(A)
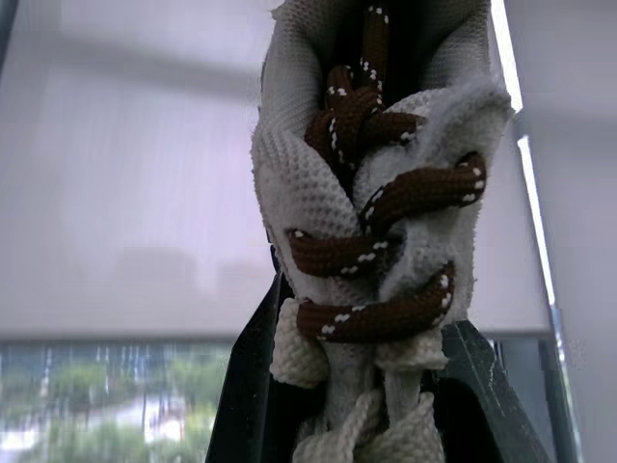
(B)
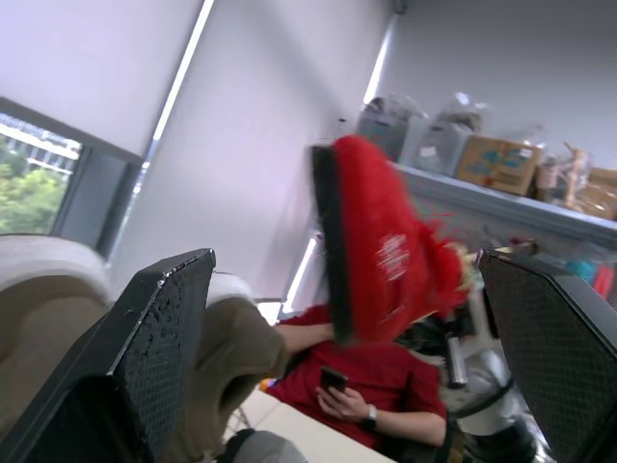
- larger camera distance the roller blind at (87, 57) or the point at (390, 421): the point at (390, 421)
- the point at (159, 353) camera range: 2.8 inches
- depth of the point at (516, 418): 12.5 inches
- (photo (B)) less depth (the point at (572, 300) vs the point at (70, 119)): the point at (572, 300)
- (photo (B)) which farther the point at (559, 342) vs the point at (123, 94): the point at (123, 94)
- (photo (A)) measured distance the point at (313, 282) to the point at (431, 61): 2.1 inches
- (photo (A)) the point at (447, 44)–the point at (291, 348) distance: 2.6 inches
